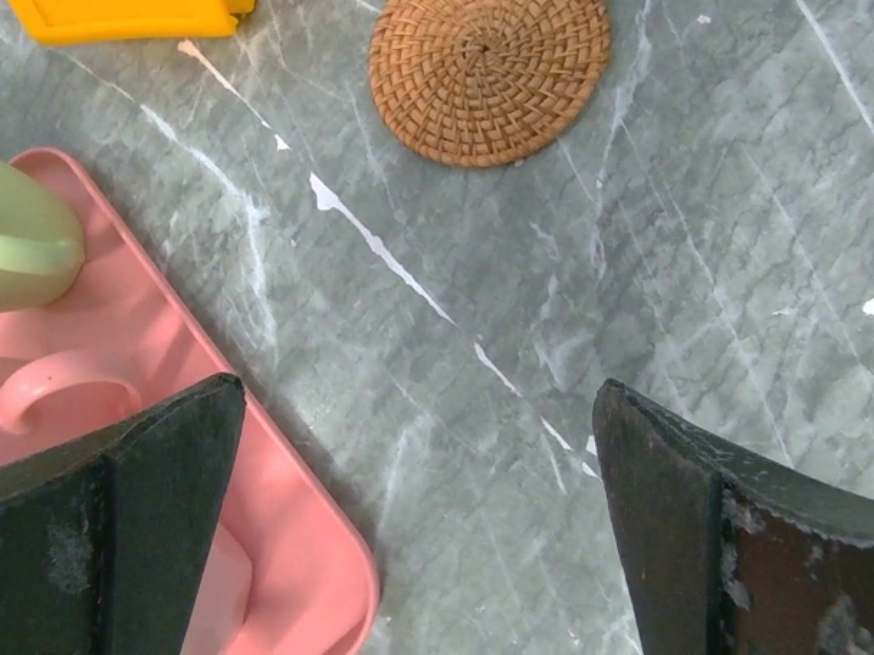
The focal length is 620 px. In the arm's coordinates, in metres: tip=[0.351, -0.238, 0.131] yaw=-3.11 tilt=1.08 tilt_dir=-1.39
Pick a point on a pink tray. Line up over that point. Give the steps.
Pink tray: pixel (121, 313)
Where the gripper would land: (499, 403)
Error right in the image ≈ -0.192 m
Error up in the image ≈ 0.044 m
Image right, in the arm's axes = (cos(yaw), sin(yaw)) = (cos(-3.11), sin(-3.11)) = (-1.000, -0.032)
Image up, in the arm's axes = (-sin(yaw), cos(yaw)) = (0.032, -1.000)
Move = error right × image right + error up × image up = -0.192 × (-1.000, -0.032) + 0.044 × (0.032, -1.000) = (0.193, -0.038) m
Target = tip + move = (0.351, -0.238) + (0.193, -0.038) = (0.544, -0.276) m
Distance to move = √(0.193² + (-0.038)²) = 0.197 m
Lined up already (within 0.02 m)? 0.197 ≥ 0.02, so no
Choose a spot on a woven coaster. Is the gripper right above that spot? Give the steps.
Woven coaster: pixel (489, 48)
Where the gripper would land: (499, 403)
Error right in the image ≈ 0.000 m
Error up in the image ≈ 0.153 m
Image right, in the arm's axes = (cos(yaw), sin(yaw)) = (cos(-3.11), sin(-3.11)) = (-1.000, -0.032)
Image up, in the arm's axes = (-sin(yaw), cos(yaw)) = (0.032, -1.000)
Move = error right × image right + error up × image up = 0.000 × (-1.000, -0.032) + 0.153 × (0.032, -1.000) = (0.005, -0.153) m
Target = tip + move = (0.351, -0.238) + (0.005, -0.153) = (0.356, -0.391) m
Distance to move = √(0.005² + (-0.153)²) = 0.153 m
Lined up (within 0.02 m)? 0.153 ≥ 0.02, so no
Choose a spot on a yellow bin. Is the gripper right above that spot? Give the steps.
Yellow bin: pixel (79, 5)
Where the gripper would land: (499, 403)
Error right in the image ≈ -0.193 m
Error up in the image ≈ 0.187 m
Image right, in the arm's axes = (cos(yaw), sin(yaw)) = (cos(-3.11), sin(-3.11)) = (-1.000, -0.032)
Image up, in the arm's axes = (-sin(yaw), cos(yaw)) = (0.032, -1.000)
Move = error right × image right + error up × image up = -0.193 × (-1.000, -0.032) + 0.187 × (0.032, -1.000) = (0.199, -0.181) m
Target = tip + move = (0.351, -0.238) + (0.199, -0.181) = (0.550, -0.419) m
Distance to move = √(0.199² + (-0.181)²) = 0.269 m
Lined up (within 0.02 m)? 0.269 ≥ 0.02, so no
